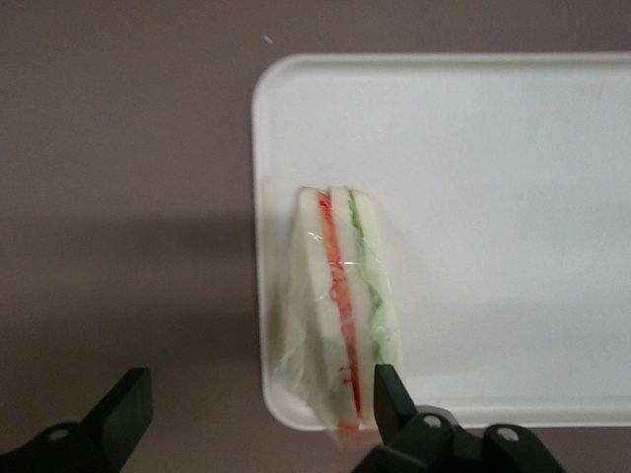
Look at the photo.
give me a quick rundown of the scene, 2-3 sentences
A wrapped sandwich with red and green fillings sits at the left side of a white tray on a brownish surface. Two black gripper fingers come in from the bottom of the frame. The rest of the visible tray is empty.

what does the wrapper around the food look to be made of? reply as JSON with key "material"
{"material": "clear plastic"}

Estimate the camera's range to the spot at (364, 133).
25.9 cm

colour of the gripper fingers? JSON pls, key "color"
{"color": "black"}

